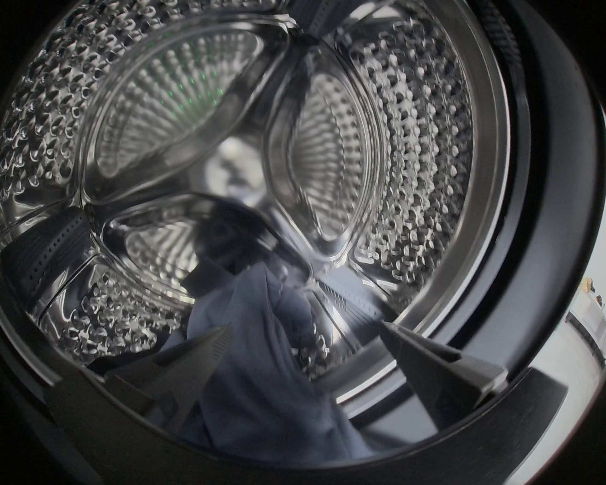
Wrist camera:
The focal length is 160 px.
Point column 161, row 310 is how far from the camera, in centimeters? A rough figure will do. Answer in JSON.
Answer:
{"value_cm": 21}
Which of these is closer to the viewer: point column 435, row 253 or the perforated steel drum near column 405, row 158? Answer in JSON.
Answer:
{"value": "point column 435, row 253"}
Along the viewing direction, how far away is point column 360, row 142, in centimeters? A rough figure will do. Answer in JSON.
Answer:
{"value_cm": 28}
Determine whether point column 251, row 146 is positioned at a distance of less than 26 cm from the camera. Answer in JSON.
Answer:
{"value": true}
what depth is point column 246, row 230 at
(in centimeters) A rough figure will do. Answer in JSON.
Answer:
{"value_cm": 24}
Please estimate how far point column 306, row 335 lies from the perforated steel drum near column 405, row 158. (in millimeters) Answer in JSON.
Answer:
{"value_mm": 319}
